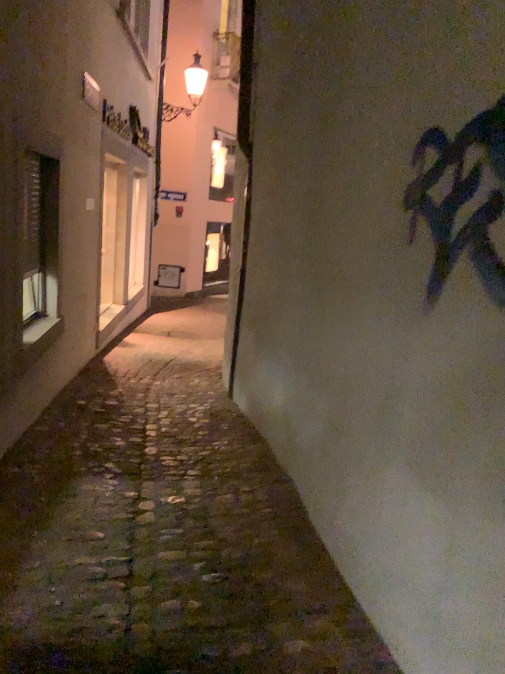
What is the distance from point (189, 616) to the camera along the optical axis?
76.5 inches

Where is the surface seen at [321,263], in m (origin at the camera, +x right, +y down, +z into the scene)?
(0.36, -0.34, 2.89)

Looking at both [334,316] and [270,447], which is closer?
[334,316]

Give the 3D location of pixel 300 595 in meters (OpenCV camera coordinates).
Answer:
(0.18, 0.99, 2.09)

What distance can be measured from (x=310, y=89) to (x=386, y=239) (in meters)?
1.32

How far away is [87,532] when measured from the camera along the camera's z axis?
2.41 metres

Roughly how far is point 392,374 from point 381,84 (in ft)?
3.81

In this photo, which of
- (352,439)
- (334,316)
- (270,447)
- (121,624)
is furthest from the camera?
(270,447)

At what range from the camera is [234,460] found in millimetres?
3389

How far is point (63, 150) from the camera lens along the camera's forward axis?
385 cm

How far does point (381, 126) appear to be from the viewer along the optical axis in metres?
2.23

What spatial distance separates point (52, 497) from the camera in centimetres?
267

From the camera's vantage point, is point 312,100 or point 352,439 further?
point 312,100

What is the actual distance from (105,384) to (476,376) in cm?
375

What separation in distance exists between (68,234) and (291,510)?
2.70 meters

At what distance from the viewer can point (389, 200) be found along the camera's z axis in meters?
2.13

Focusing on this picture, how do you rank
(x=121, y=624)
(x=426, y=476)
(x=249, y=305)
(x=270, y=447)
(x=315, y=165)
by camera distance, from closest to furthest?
(x=426, y=476) → (x=121, y=624) → (x=315, y=165) → (x=270, y=447) → (x=249, y=305)

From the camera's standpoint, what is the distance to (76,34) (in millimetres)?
4008

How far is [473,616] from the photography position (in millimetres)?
1462

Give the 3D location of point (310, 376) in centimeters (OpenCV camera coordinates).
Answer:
(31, 25, 297)

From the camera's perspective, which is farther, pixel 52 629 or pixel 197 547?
pixel 197 547

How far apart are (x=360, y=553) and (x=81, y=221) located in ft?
11.5

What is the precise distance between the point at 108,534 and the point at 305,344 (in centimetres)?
140
